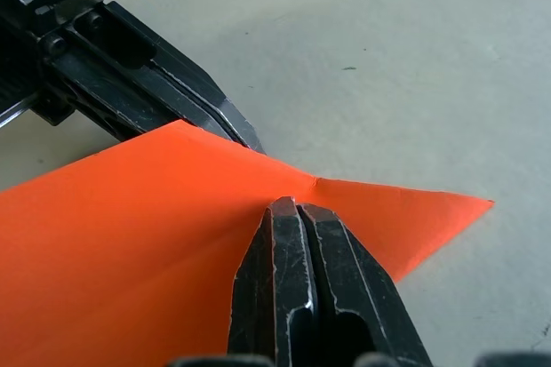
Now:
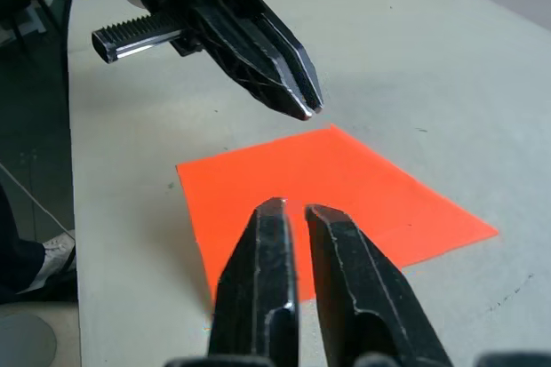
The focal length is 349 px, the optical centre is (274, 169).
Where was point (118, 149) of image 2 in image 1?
out of view
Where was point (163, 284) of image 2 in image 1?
out of view
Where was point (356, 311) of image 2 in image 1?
on the gripper
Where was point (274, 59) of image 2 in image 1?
moved
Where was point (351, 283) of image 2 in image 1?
on the gripper
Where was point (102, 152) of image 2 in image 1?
out of view
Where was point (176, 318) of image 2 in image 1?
out of view
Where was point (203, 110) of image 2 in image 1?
out of view
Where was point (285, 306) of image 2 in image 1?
on the gripper
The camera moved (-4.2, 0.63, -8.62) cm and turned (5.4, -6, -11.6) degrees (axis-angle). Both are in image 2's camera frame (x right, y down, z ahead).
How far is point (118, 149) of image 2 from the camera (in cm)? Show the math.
In image 1: out of view, so can't triangulate
Depth ≈ 22.2 cm
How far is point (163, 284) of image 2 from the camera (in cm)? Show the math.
In image 1: out of view, so can't triangulate
Depth ≈ 15.9 cm
